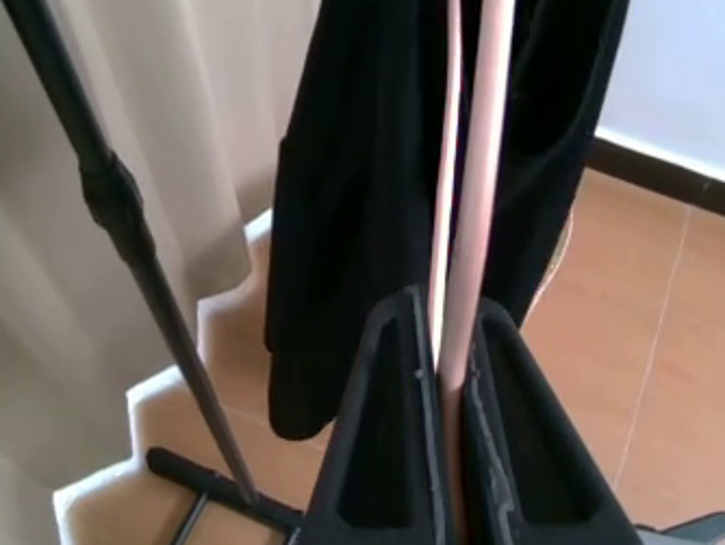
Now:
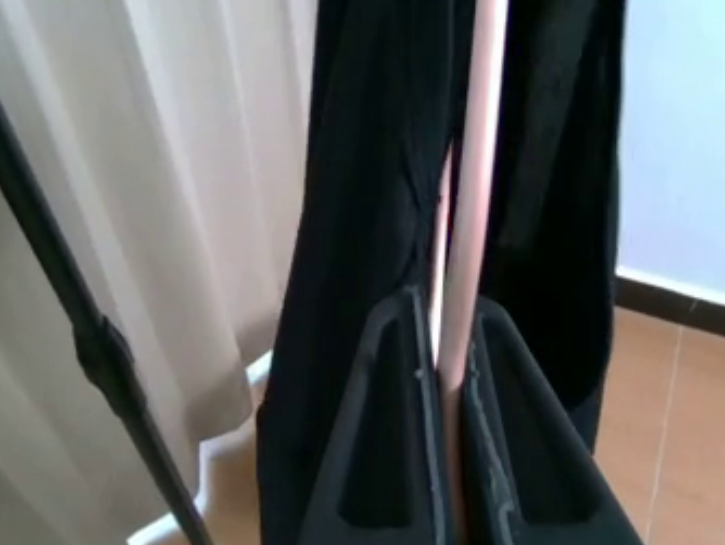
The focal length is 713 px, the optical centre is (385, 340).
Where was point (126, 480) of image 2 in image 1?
[128, 337]
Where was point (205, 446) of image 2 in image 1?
[203, 304]
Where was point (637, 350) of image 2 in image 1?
[641, 228]
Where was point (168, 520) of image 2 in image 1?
[169, 372]
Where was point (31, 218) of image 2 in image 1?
[34, 28]
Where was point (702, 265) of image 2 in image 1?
[722, 142]
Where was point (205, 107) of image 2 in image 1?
out of view
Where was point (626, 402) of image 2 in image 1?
[628, 281]
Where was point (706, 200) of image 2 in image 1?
out of view
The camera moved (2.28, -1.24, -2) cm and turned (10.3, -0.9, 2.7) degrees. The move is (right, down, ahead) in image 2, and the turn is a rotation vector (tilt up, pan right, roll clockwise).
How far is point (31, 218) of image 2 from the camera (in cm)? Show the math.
Match in image 1: (34, 28)
Lens distortion: small
With the camera's turn undone = (34, 28) rotated by (-10.3, 0.9, -2.7) degrees = (57, 188)
Shift in y = 188 - 218 = -30 px
Pixels from centre = 188 - 340 = -152 px
Depth = (focal length * move down - pixels from centre * move ahead) / shift = (713 * (-1.24) - (-152) * (-2)) / (-30) = (-884.12 - 304) / (-30) = -1188.12 / (-30) = 39.6 cm
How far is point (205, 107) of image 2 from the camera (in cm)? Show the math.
Match in image 1: out of view, so can't triangulate
Depth by eye ≈ 98.0 cm
